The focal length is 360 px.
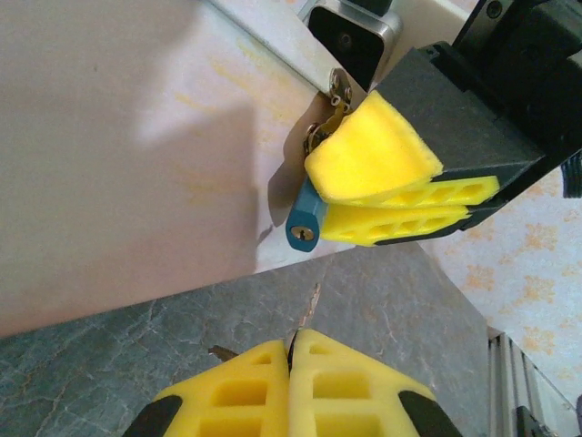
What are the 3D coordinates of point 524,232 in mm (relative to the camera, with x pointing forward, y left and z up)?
(626, -420, -23)

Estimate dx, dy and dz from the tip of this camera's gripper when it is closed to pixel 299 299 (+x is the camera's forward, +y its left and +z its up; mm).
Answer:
(226, -10, -37)

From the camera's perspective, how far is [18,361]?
0.156m

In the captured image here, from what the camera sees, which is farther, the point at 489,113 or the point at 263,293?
the point at 263,293

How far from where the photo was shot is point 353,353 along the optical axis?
80 millimetres

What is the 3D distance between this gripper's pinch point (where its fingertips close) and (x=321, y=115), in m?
0.077

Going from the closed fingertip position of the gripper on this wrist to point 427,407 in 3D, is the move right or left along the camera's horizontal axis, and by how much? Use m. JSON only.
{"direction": "right", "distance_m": 0.022}

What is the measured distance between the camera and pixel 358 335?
34.2 cm

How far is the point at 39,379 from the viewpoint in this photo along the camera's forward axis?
157 mm

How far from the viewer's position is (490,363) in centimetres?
54.8

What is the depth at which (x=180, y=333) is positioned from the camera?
0.715ft

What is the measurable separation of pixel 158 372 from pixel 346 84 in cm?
17.2

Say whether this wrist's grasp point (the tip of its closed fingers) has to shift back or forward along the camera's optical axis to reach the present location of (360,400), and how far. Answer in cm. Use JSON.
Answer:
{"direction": "back", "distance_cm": 3.2}

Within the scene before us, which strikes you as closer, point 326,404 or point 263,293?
point 326,404

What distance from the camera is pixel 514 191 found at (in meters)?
0.140

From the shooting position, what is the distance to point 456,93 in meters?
0.122

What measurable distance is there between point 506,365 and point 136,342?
0.581 metres

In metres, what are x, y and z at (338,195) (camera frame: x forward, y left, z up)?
(0.108, -0.016, 0.007)

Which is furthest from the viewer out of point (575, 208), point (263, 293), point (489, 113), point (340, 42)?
point (575, 208)

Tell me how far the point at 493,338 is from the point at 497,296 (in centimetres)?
8.1

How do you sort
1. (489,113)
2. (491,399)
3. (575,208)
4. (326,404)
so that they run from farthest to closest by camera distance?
(575,208)
(491,399)
(489,113)
(326,404)

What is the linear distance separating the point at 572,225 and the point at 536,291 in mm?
128

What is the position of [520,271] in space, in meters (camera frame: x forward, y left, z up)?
(0.636, -0.420, -0.094)

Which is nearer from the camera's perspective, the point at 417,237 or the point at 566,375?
the point at 417,237

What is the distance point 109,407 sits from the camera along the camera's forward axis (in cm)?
16.7

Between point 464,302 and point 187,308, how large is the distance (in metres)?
0.552

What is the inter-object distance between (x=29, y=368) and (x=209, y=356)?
0.094 meters
